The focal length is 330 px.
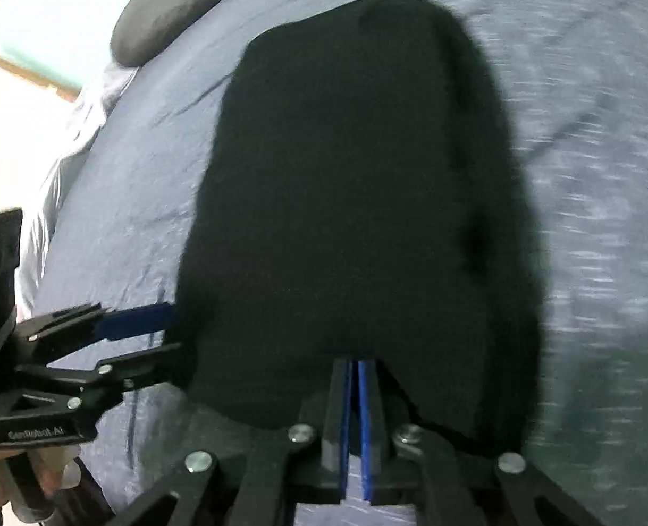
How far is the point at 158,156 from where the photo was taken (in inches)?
15.60

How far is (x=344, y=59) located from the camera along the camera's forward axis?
188 mm

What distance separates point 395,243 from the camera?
132 millimetres

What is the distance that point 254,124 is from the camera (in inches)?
8.18

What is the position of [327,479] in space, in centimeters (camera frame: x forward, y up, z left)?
(5.9, -4.6, 0.0)

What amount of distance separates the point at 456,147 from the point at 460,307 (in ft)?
0.25

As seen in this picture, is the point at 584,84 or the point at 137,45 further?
the point at 137,45

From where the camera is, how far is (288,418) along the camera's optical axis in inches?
5.06

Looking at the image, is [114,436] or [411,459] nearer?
[411,459]

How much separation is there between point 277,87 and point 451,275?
18.3 centimetres

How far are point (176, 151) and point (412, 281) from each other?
356 mm

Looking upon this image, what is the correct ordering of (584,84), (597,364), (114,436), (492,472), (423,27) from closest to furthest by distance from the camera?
(492,472) → (597,364) → (584,84) → (423,27) → (114,436)

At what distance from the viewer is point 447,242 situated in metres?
0.12

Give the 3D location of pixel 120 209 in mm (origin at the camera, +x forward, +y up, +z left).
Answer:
(422, 86, 310)

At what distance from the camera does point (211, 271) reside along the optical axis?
17.6cm

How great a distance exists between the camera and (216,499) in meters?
0.06

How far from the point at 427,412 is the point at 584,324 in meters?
0.07

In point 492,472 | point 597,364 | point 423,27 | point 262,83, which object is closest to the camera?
point 492,472

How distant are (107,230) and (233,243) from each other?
15.33 inches

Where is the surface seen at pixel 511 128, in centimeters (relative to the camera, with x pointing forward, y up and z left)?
(14.6, 7.6, -10.0)

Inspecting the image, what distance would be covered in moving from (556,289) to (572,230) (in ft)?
0.10

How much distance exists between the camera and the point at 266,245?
0.16 meters

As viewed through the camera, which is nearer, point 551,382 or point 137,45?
point 551,382
